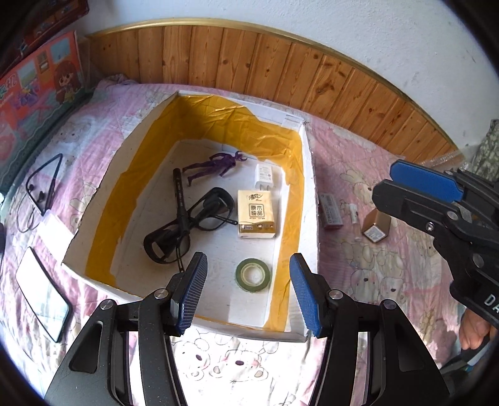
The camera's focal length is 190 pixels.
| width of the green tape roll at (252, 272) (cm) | 4.8 |
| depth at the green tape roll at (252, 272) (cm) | 26.1 |
